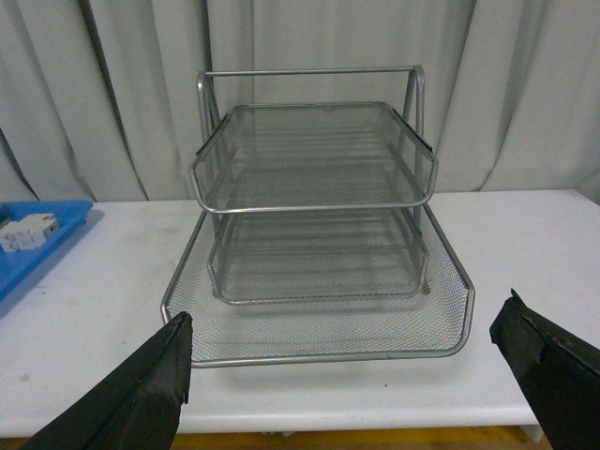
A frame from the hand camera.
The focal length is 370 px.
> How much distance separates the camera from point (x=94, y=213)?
27.4 inches
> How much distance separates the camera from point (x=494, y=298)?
18.6 inches
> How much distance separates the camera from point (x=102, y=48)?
22.6 inches
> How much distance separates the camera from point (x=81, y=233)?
25.0 inches
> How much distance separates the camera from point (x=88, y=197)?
28.8 inches
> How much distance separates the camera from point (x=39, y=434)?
2.5 inches
